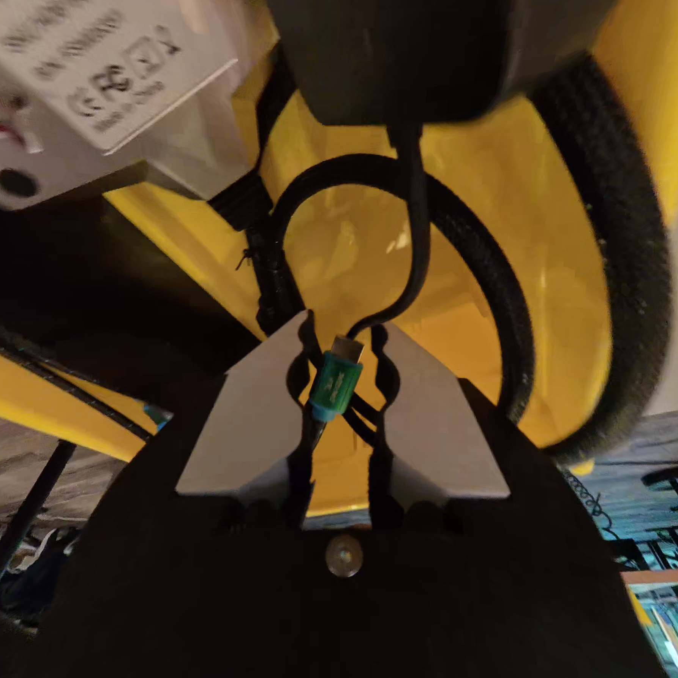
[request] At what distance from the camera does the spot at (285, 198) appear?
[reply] Roughly 117 millimetres.
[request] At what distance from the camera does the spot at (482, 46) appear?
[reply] Roughly 33 millimetres.
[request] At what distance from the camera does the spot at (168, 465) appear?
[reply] Roughly 67 millimetres.
